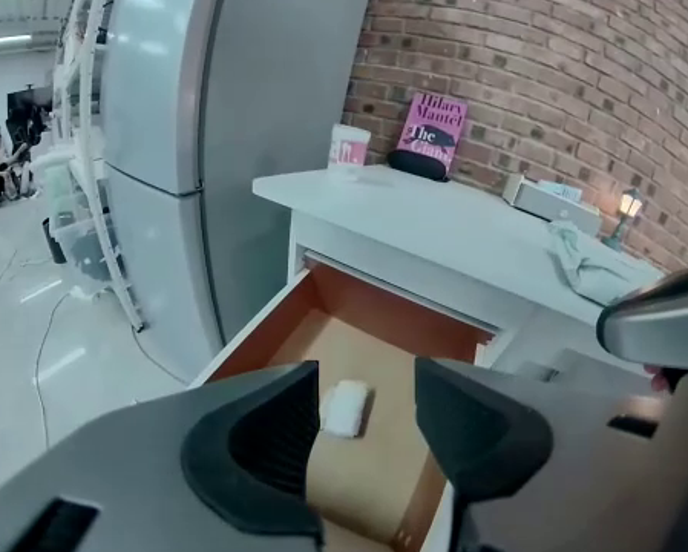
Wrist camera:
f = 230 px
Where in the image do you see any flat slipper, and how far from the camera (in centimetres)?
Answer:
I can't spot any flat slipper.
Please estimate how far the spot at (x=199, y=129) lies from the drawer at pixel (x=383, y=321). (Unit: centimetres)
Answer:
It comes to 42.5 cm.
